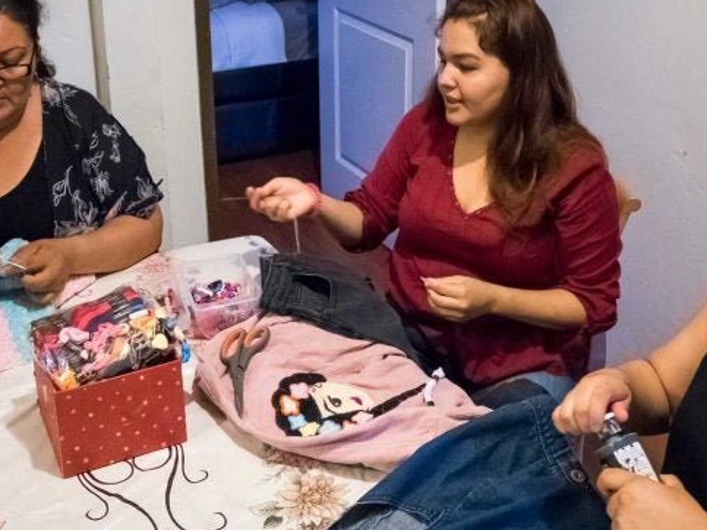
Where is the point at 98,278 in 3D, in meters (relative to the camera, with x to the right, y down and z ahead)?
(-0.43, 0.02, 1.78)

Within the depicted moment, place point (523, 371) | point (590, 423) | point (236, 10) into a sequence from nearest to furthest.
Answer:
point (590, 423)
point (523, 371)
point (236, 10)

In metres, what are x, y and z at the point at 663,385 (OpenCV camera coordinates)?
(0.40, 0.16, 1.34)

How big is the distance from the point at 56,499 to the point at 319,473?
317 mm

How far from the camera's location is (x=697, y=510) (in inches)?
39.6

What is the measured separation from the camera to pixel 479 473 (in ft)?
3.87

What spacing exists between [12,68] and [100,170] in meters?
0.25

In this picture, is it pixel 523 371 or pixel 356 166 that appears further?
pixel 356 166

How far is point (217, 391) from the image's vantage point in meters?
1.40

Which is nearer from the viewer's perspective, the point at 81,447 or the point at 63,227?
the point at 81,447

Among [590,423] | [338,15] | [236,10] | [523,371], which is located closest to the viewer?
[590,423]

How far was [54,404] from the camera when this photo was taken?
4.12 feet

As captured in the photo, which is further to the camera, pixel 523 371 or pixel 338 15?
pixel 338 15

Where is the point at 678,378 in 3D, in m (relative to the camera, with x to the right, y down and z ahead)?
(0.42, 0.15, 1.34)

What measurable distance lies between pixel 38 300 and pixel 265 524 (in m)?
0.64

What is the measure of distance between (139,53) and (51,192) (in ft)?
2.30

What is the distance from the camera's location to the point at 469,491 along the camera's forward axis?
3.78 feet

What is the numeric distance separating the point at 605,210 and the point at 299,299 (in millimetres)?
551

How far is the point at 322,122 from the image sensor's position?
395cm

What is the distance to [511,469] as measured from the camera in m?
1.19

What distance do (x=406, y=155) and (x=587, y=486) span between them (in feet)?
2.98

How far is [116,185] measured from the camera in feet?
6.18

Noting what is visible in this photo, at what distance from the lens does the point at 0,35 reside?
1.67m
